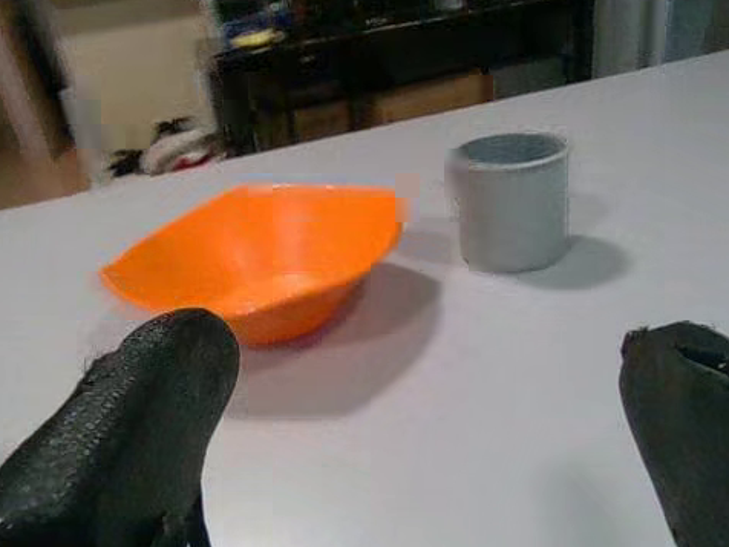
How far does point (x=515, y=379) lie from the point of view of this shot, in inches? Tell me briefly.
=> Depth: 13.0 inches.
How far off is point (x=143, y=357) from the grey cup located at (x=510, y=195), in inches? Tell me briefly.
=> About 13.8 inches.
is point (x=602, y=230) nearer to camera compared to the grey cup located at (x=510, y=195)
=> nope
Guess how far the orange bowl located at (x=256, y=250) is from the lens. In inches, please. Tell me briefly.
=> Roughly 18.3 inches.
